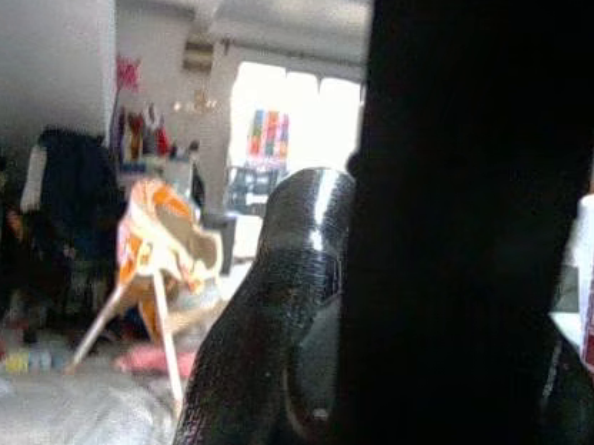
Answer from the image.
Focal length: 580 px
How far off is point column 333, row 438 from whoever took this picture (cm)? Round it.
5 cm

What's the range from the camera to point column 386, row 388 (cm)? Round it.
5 cm

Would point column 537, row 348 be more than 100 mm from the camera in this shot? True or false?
false

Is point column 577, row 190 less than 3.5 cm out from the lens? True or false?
false

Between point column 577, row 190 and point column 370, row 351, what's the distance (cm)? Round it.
2 cm

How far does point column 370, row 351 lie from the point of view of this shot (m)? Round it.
0.05 m

